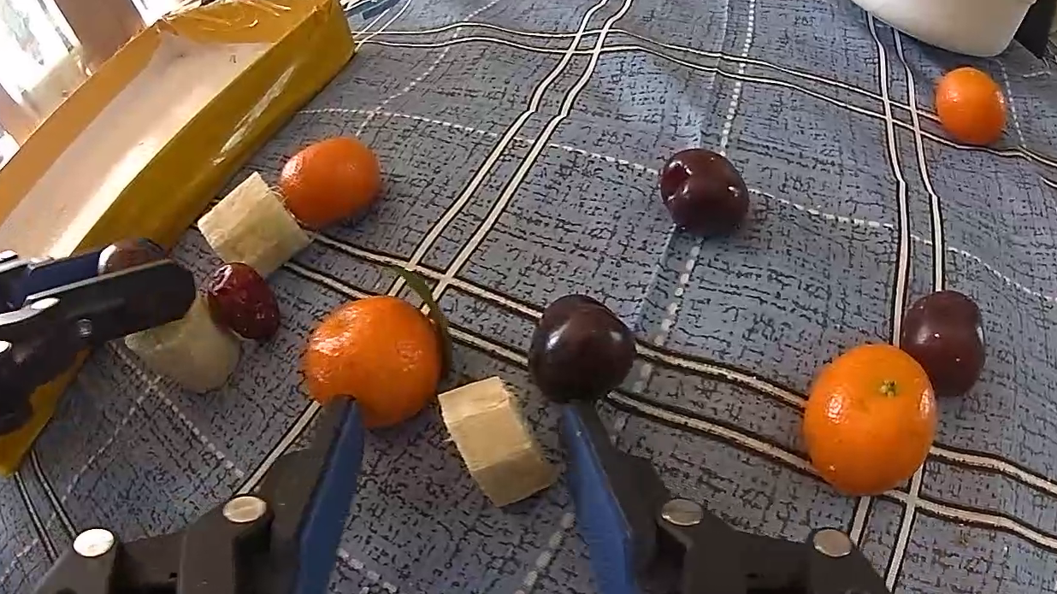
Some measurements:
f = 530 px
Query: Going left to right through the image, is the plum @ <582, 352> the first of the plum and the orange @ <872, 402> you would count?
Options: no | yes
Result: yes
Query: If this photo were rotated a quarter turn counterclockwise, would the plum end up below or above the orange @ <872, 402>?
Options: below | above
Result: below
